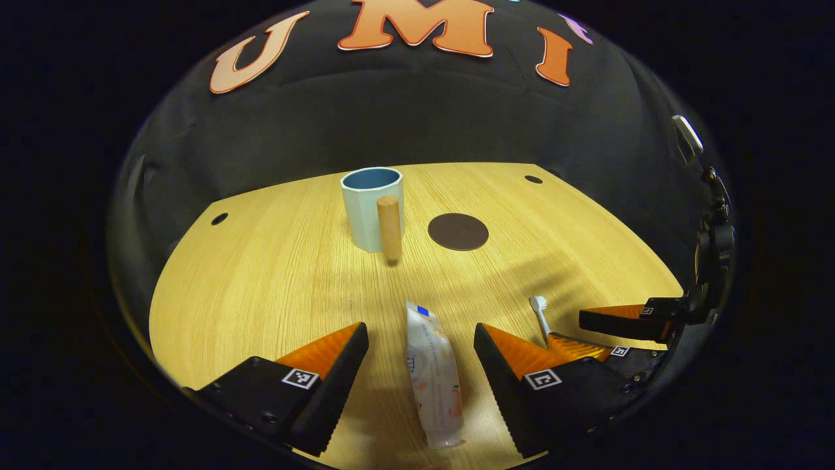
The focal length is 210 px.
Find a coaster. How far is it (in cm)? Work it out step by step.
Pixel: (458, 231)
Endpoints: (428, 225), (488, 238)
Span in pixels = √((488 − 428)² + (238 − 225)²) = 61 px
True span ≈ 9.4 cm
Depth = focal length × true span ÷ span in pixels = 210 × 9.4 ÷ 61 = 32.4 cm
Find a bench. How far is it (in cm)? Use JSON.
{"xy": [260, 274], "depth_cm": 24.1}
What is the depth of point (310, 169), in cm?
49.7
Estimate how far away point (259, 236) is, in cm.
31.0
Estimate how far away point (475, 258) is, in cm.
27.0
